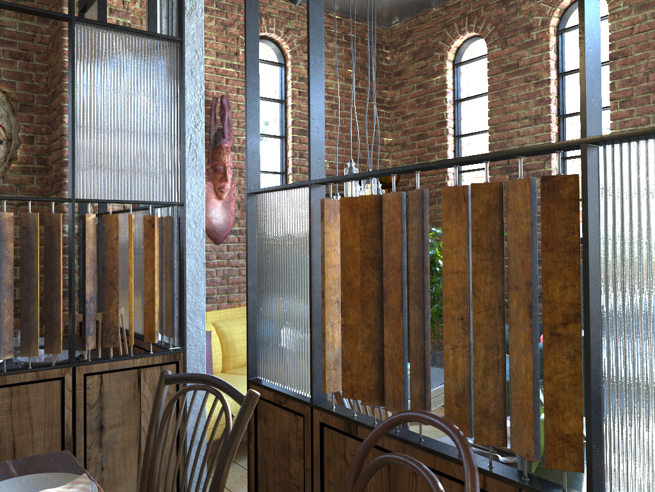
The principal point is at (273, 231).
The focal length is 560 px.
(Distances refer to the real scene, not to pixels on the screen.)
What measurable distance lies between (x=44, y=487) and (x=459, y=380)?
0.92 meters

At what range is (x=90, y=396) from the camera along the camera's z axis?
2.06 metres

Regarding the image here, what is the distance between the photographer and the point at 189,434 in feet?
8.38

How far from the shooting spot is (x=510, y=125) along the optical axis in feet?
14.3

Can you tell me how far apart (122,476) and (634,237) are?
6.28 ft

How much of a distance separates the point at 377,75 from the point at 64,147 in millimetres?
3132

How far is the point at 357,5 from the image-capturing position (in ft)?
16.2

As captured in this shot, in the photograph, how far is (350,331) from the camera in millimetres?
1396

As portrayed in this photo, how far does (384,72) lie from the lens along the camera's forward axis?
5.41 meters

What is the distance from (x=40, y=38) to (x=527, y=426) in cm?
368

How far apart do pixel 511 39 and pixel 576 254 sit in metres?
3.94

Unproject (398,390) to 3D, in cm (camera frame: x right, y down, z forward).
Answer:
(28, 36, 126)

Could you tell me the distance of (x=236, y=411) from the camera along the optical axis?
317 centimetres

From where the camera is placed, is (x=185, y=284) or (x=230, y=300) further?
(x=230, y=300)

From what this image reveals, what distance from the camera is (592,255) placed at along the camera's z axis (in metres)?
0.91

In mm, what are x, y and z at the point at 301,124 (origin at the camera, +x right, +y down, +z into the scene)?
(235, -916, 4839)

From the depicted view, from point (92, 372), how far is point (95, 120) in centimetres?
93

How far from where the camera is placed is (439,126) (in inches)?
194

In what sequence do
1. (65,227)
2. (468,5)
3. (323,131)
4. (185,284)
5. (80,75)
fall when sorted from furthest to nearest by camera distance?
(468,5) > (65,227) > (185,284) > (80,75) > (323,131)

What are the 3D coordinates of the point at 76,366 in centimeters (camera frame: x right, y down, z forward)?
(-71, 49, 203)

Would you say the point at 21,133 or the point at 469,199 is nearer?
the point at 469,199

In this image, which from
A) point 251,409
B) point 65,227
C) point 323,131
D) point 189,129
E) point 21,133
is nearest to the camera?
point 251,409

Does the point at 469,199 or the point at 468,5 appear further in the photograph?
the point at 468,5
